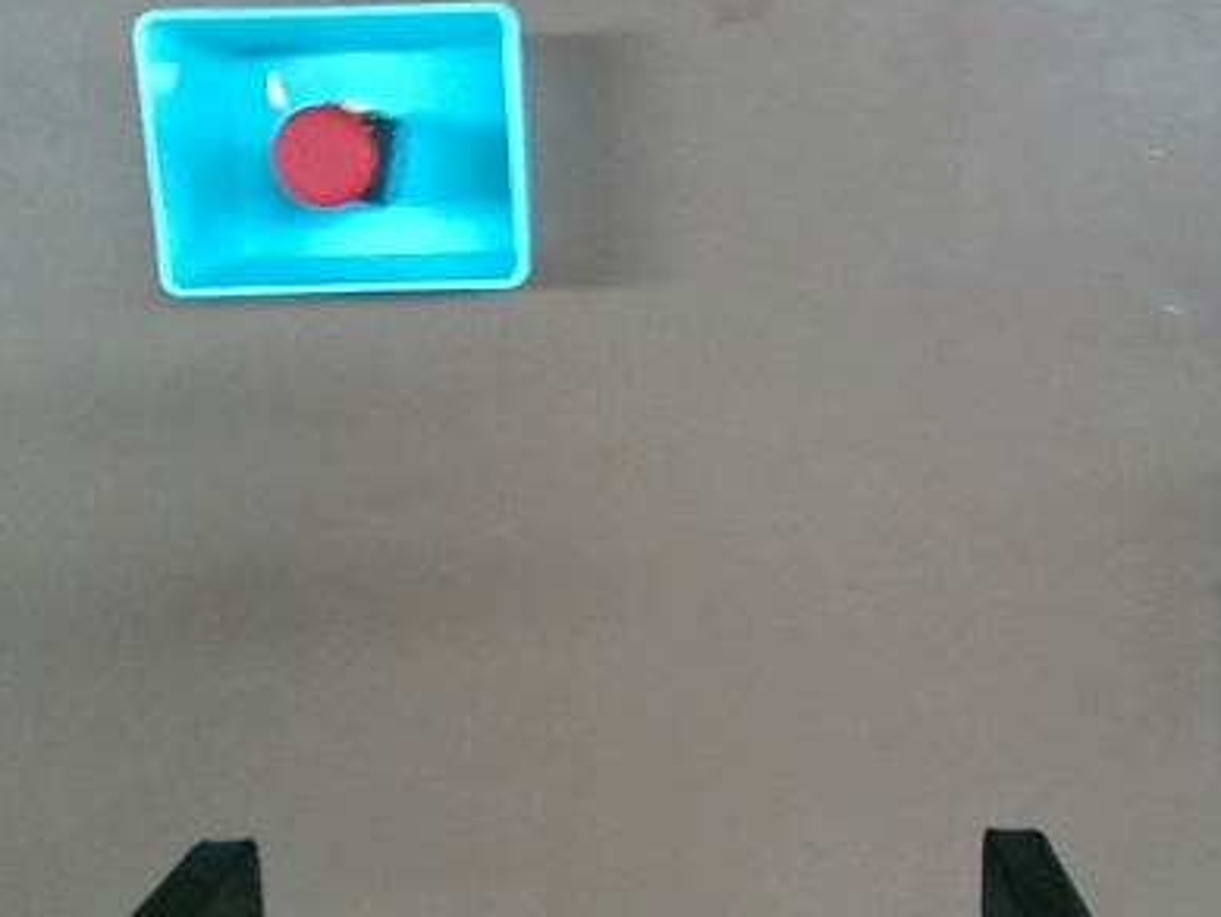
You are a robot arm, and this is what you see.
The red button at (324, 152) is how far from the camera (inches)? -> 18.2 inches
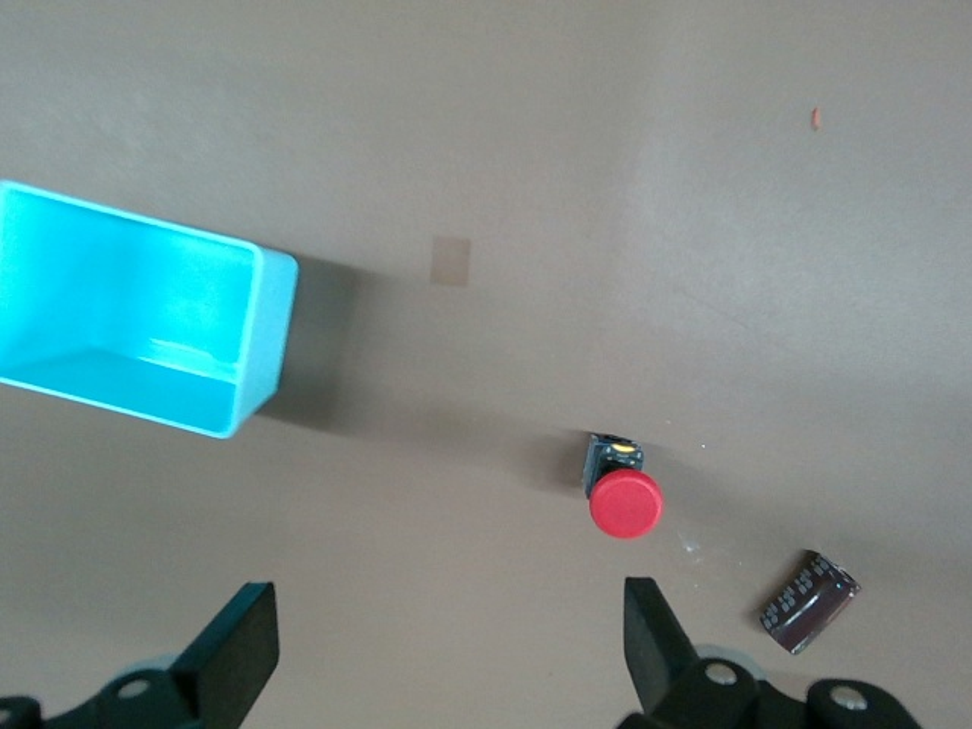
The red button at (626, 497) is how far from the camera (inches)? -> 12.2 inches
